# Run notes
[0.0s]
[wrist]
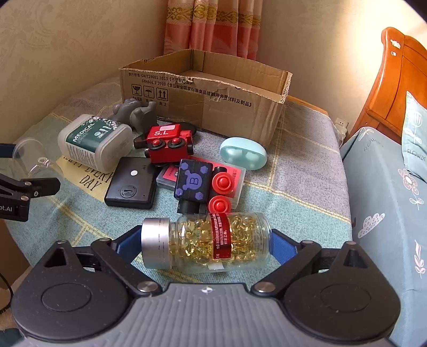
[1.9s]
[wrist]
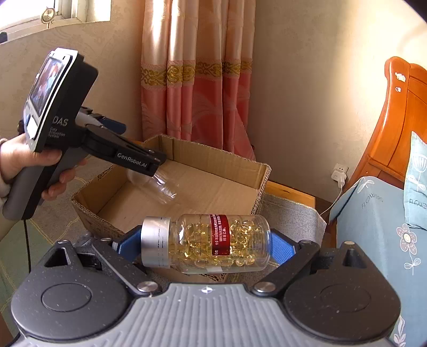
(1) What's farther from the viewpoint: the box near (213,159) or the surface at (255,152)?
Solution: The surface at (255,152).
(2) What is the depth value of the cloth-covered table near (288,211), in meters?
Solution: 0.376m.
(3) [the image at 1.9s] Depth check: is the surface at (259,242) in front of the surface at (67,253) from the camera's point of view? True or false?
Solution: False.
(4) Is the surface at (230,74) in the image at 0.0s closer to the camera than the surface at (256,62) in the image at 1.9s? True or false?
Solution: True.
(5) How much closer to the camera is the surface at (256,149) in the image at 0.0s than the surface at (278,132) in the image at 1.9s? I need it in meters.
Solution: 0.771m.
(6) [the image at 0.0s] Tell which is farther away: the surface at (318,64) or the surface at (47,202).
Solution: The surface at (318,64).
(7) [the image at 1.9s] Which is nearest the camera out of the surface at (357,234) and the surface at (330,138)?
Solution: The surface at (357,234).
